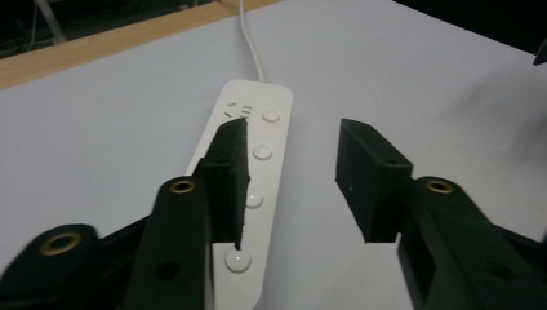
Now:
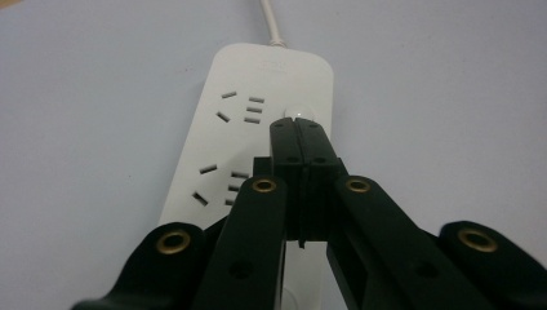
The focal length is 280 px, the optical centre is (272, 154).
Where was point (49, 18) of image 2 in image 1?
[116, 67]
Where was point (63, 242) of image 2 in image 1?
[128, 183]
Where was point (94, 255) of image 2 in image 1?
[146, 191]
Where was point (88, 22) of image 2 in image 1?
[141, 70]
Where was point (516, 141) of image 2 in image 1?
[413, 142]
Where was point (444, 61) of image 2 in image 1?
[371, 97]
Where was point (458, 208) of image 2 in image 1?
hidden
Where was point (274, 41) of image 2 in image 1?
[260, 81]
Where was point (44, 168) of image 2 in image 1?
[115, 146]
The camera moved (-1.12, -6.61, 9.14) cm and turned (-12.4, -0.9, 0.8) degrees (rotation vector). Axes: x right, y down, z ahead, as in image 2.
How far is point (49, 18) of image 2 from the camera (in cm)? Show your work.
Match in image 1: (116, 67)
Lens distortion: small
With the camera's turn undone = (116, 67) rotated by (12.4, 0.9, -0.8) degrees = (105, -2)
Disparity in x = 105 - 49 = 56 px
Pixels from centre = 105 - 272 = -167 px
Depth = (focal length * move right - pixels from centre * move ahead) / disparity = (280 * (-1.12) - (-167) * 9.14) / 56 = (-313.6 - (-1526.38)) / 56 = 1212.78 / 56 = 21.7 cm
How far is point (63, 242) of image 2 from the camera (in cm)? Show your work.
Match in image 1: (128, 183)
Lens distortion: small
With the camera's turn undone = (128, 183) rotated by (12.4, 0.9, -0.8) degrees = (133, 124)
Disparity in y = 124 - 242 = -118 px
Pixels from centre = 124 - 154 = -30 px
Depth = (focal length * move down - pixels from centre * move ahead) / disparity = (280 * (-6.61) - (-30) * 9.14) / (-118) = (-1850.8 - (-274.2)) / (-118) = -1576.6 / (-118) = 13.4 cm
